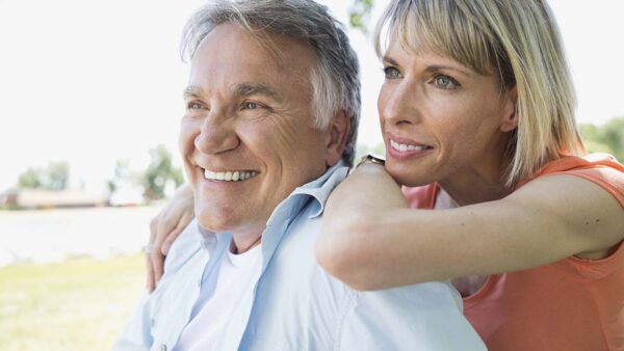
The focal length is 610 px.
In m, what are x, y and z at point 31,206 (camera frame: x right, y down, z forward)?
(-14.80, 1.62, 32.12)

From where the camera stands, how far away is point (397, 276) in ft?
4.28

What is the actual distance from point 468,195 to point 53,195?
39608mm

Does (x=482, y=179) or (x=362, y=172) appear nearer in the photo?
(x=362, y=172)

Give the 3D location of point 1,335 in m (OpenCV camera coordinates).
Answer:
(-3.97, 2.06, 7.79)

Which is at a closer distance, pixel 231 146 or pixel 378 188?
pixel 378 188

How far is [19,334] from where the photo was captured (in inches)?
309

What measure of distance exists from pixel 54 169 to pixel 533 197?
37.1 metres

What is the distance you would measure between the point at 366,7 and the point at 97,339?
5.38 m

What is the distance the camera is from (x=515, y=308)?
1.80 meters

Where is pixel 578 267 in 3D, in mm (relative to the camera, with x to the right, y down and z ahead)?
(754, 260, 1721)

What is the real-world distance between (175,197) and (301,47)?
103cm

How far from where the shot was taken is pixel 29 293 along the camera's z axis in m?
10.8

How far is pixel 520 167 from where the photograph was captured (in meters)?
1.85

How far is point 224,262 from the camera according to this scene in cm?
221

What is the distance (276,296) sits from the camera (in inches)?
65.0

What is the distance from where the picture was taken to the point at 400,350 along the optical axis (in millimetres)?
1455

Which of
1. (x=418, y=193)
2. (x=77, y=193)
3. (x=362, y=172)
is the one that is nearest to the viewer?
(x=362, y=172)

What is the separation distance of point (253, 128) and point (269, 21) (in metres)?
0.33

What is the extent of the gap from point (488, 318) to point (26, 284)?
11845 millimetres

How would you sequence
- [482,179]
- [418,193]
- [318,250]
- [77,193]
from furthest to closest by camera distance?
[77,193] → [418,193] → [482,179] → [318,250]

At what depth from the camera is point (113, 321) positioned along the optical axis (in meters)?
8.51
